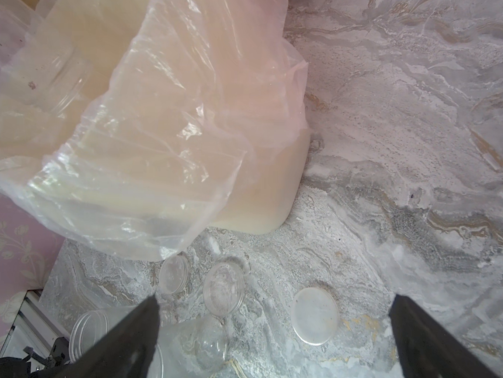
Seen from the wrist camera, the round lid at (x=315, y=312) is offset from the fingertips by 4.9 centimeters to the right.
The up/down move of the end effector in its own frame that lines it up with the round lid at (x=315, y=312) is 18.2 centimeters down.
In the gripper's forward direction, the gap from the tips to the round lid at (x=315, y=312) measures 13.1 centimeters.
